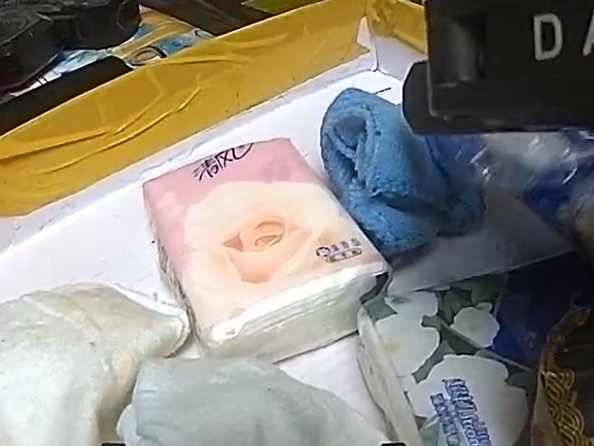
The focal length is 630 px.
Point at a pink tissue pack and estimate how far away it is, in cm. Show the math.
Location: (271, 272)
Endpoints: (176, 287), (348, 216)
Size in the image = sqrt((348 - 176)^2 + (287 - 216)^2) = 186 px
Actual size ≈ 5.5 cm
Distance = focal length * actual size / size in the image = 630 * 5.5 / 186 = 18.6 cm
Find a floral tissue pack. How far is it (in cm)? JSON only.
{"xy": [449, 361], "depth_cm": 14.5}
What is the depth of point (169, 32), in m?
0.399
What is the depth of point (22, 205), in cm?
23.1
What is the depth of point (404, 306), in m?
0.162
